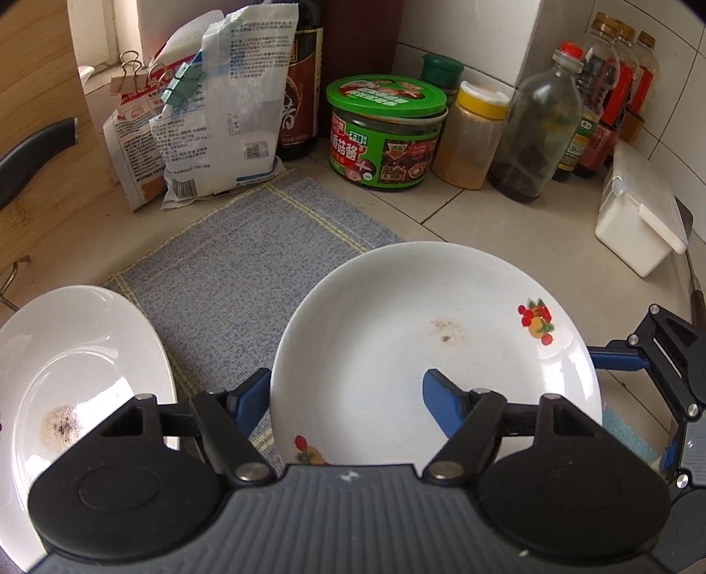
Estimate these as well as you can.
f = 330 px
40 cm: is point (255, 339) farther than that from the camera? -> No
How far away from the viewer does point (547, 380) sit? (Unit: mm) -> 164 mm
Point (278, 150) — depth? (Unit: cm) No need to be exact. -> 28 cm
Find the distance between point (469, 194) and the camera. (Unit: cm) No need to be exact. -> 29 cm
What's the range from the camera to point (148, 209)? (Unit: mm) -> 241 mm
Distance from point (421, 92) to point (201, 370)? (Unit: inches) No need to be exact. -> 11 in
